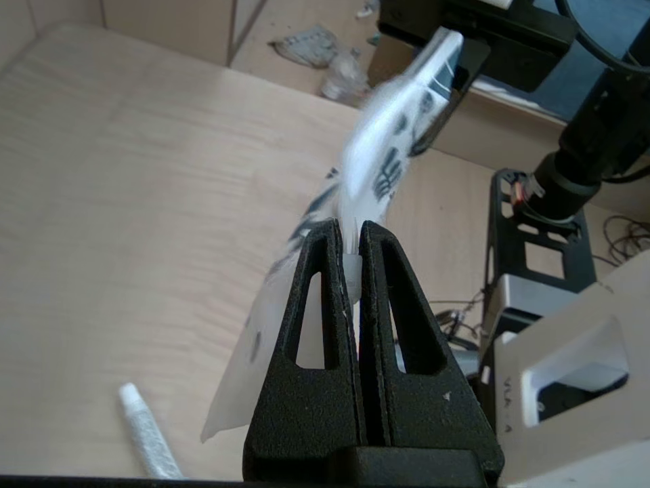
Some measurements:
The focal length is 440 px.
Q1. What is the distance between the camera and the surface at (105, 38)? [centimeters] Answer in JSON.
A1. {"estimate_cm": 43.2}

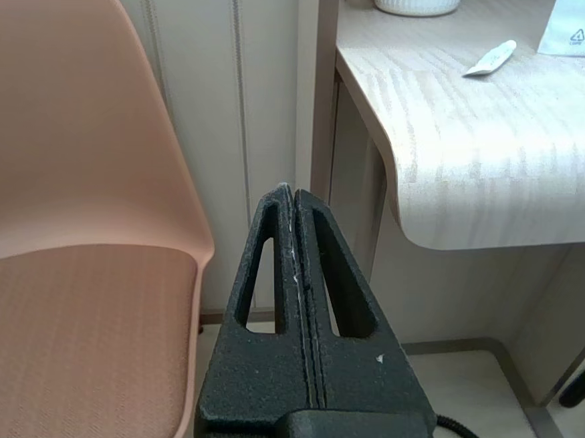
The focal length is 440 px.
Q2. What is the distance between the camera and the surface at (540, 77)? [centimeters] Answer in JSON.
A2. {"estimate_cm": 33.2}

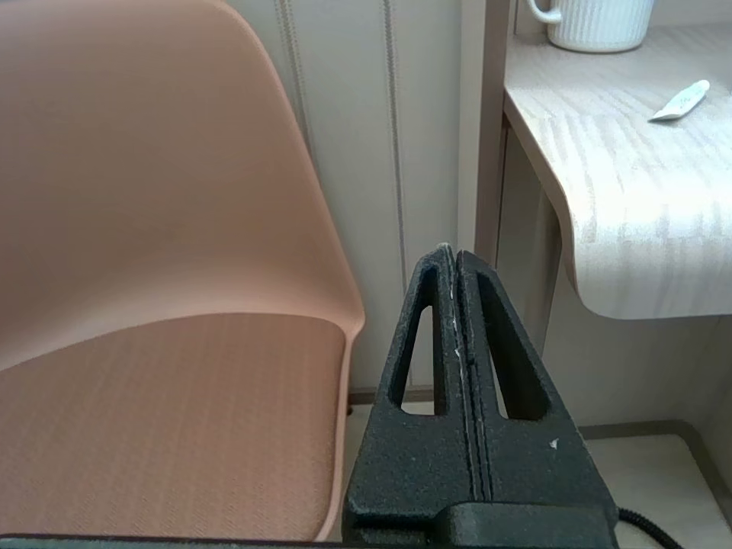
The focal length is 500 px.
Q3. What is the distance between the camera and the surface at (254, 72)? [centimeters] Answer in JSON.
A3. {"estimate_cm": 48.5}

